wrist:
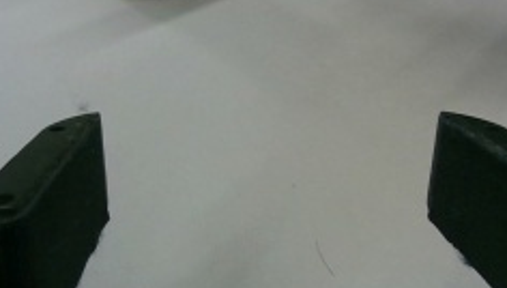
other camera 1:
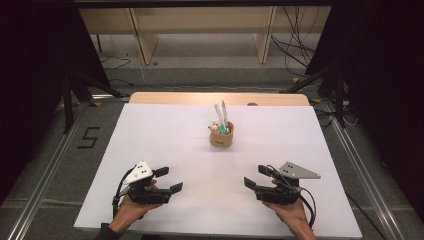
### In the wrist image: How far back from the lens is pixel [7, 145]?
approx. 18.5 cm

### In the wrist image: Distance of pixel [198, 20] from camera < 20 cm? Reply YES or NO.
NO

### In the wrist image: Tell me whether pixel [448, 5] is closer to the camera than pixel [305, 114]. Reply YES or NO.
NO

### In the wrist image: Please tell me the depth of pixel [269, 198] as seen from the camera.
approx. 19.7 cm

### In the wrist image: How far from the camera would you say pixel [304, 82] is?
approx. 25.5 cm

